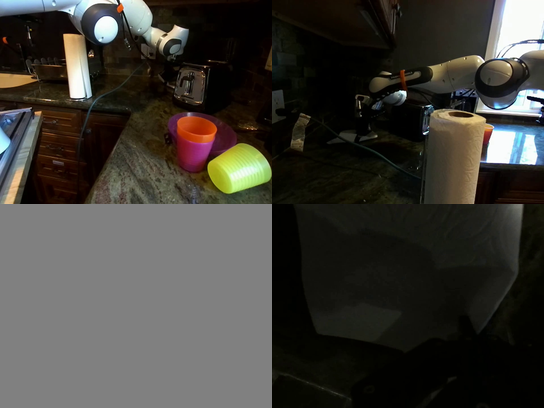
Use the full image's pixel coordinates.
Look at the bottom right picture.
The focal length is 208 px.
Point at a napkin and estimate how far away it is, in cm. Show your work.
Location: (408, 280)
Endpoints: (301, 277), (516, 277)
Apparent span = 516 - 301 = 215 px
True span: about 15.9 cm
Distance = focal length * true span / apparent span = 208 * 15.9 / 215 = 15.4 cm
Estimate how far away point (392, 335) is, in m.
0.198
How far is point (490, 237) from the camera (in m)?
0.124
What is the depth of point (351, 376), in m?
0.285
